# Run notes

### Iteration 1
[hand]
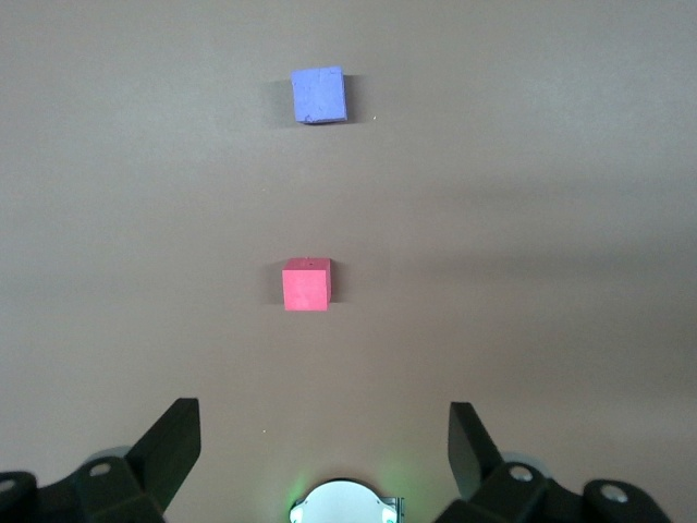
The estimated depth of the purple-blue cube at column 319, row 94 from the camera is fifty-one centimetres.
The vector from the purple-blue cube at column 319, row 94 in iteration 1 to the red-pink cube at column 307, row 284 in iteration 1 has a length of twenty-four centimetres.
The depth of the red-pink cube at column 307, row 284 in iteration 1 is fifty-eight centimetres.

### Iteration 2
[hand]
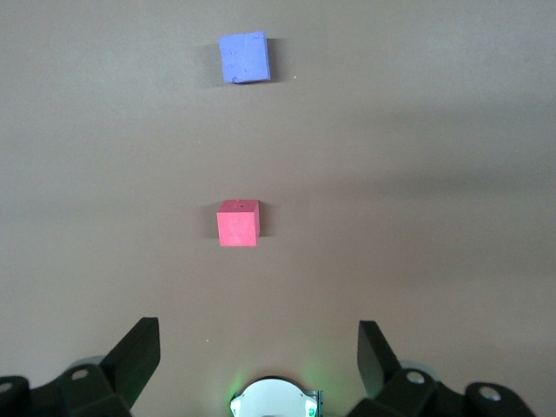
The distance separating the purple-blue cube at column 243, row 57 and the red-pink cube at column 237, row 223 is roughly twenty-four centimetres.
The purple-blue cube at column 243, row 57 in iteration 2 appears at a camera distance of forty-five centimetres.

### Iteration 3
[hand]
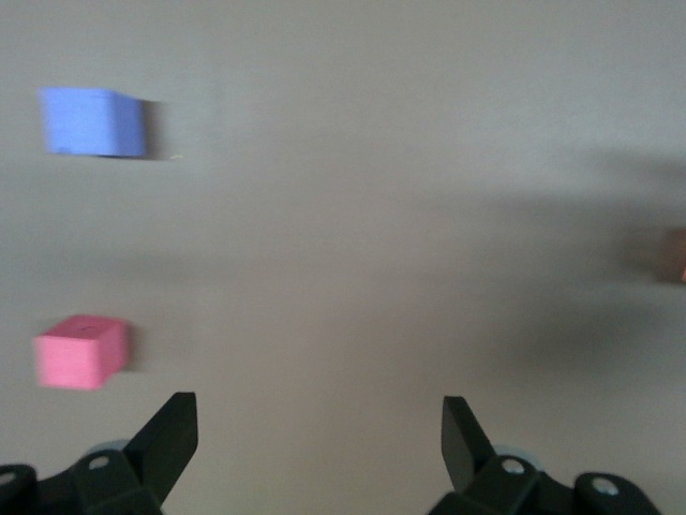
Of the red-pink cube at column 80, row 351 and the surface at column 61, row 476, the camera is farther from the red-pink cube at column 80, row 351.
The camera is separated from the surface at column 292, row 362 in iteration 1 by sixty-eight centimetres.
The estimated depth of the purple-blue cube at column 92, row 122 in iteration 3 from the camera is thirty-eight centimetres.
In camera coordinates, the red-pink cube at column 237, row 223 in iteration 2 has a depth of fifty-four centimetres.
